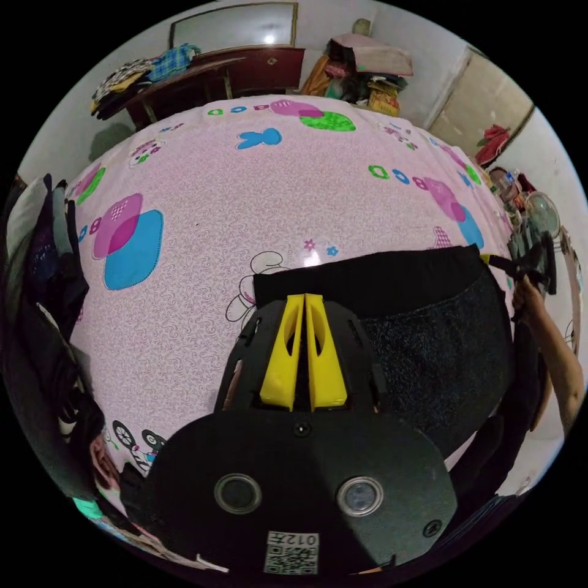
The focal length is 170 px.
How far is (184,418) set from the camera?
0.16m

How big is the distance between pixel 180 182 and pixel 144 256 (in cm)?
14.5

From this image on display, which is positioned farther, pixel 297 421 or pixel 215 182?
pixel 215 182

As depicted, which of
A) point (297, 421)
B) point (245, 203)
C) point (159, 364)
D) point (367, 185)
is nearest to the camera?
point (297, 421)

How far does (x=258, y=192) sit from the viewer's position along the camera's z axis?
0.22 metres

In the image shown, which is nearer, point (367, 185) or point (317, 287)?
point (317, 287)

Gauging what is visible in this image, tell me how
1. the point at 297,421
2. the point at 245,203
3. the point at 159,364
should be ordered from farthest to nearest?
the point at 245,203, the point at 159,364, the point at 297,421

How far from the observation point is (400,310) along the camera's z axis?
0.19m

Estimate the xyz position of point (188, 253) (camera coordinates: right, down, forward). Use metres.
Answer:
(-0.144, -0.060, 0.197)

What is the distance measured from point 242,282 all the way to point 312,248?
9.6cm

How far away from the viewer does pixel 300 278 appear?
0.20 m

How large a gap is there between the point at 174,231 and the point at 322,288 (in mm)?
222

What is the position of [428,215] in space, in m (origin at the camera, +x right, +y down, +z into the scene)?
(0.263, -0.167, 0.259)

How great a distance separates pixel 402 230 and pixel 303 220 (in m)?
0.17

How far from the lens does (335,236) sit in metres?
0.22

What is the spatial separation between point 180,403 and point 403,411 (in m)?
0.27

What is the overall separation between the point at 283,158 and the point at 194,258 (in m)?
0.23

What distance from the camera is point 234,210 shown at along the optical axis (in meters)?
0.21

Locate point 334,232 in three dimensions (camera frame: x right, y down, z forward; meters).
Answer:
(0.051, -0.091, 0.222)

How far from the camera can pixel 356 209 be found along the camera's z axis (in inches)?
9.24

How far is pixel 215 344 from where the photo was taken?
0.595 feet

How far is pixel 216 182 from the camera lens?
0.22 meters

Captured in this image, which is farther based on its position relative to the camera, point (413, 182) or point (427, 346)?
point (413, 182)
